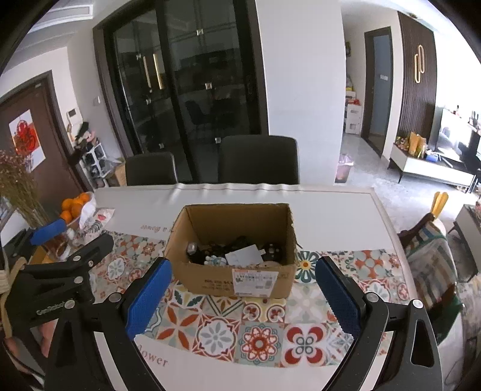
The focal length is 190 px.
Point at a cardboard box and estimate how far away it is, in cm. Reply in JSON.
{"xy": [264, 223], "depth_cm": 41.2}
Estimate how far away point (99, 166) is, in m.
1.645
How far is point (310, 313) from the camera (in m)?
0.333
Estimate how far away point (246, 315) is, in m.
0.353
